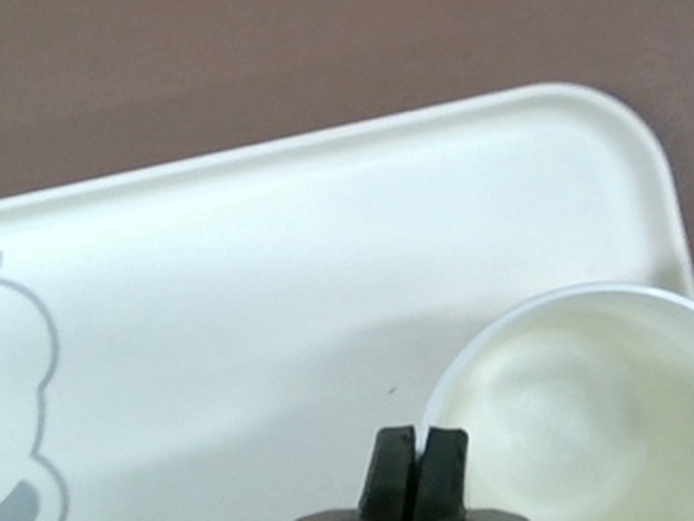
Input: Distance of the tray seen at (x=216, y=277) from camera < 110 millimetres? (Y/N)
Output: N
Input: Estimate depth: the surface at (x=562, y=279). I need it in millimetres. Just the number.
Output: 227
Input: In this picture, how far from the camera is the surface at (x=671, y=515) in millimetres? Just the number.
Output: 190
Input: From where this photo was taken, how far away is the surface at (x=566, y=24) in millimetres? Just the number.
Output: 229
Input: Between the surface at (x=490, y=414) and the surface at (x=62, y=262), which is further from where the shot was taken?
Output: surface at (x=62, y=262)
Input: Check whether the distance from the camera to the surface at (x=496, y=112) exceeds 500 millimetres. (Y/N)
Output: N
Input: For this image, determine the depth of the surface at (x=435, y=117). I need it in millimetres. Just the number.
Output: 234
